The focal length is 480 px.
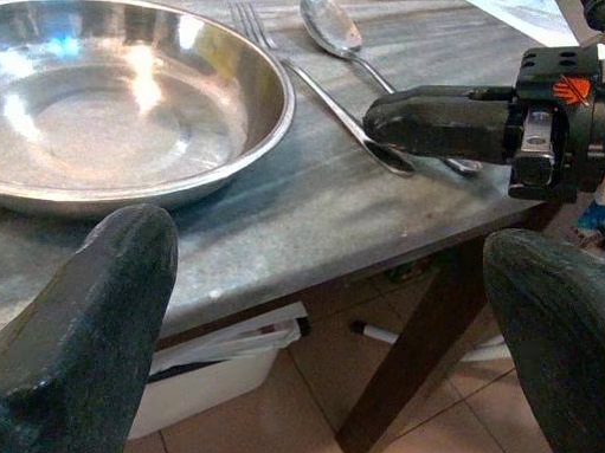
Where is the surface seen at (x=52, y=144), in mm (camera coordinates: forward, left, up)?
(205, 108, 35)

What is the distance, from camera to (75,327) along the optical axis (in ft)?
0.204

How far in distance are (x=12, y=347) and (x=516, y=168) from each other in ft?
0.568

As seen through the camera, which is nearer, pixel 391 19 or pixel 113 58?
pixel 113 58

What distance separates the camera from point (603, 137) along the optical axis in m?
0.179

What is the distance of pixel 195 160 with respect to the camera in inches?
8.54

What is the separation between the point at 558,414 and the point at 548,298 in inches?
0.72

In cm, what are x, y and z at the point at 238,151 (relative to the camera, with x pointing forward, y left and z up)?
(22.1, 2.9, 3.5)

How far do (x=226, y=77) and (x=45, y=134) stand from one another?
9.1cm

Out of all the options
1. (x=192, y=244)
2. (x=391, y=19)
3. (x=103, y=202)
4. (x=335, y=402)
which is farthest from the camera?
(x=335, y=402)

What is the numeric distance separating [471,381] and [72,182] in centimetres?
97.9

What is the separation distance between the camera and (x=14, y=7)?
0.220 metres

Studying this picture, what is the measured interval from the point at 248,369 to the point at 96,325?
75.1 cm

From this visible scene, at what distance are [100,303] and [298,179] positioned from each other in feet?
0.536

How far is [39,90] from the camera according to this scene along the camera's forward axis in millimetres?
220

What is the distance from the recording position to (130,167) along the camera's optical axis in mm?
208

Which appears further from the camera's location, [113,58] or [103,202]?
[113,58]

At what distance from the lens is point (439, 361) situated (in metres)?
0.559

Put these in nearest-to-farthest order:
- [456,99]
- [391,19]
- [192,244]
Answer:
[192,244] → [456,99] → [391,19]

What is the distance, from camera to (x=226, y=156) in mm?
219

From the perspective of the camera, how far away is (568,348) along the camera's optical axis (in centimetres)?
7.3

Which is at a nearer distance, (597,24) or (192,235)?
(597,24)

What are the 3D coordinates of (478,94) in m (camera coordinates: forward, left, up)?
(0.215, -0.079, 0.060)
